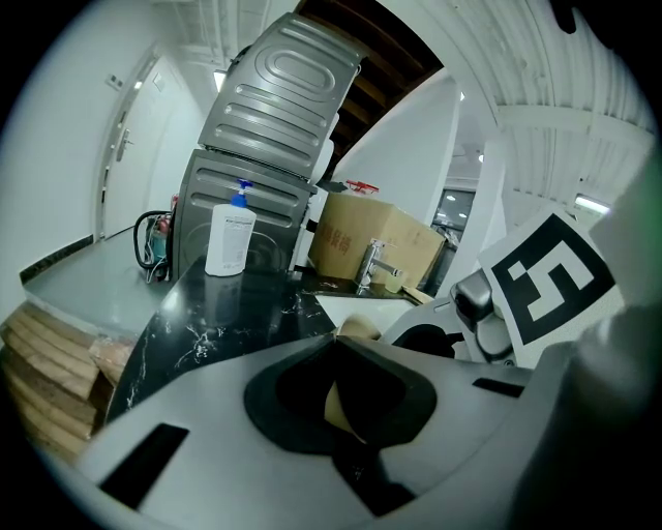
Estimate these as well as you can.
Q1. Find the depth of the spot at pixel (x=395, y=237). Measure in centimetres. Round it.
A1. That's 62 centimetres.

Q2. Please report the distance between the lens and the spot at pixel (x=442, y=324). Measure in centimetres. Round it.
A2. Around 11 centimetres.

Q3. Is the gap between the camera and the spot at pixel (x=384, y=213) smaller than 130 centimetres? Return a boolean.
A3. True

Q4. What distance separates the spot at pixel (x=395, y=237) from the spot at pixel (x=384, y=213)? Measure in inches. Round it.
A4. 5 inches

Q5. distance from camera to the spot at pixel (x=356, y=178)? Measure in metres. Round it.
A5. It's roughly 1.82 metres from the lens.

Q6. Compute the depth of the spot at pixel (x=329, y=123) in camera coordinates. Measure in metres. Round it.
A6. I'd estimate 0.55 metres.

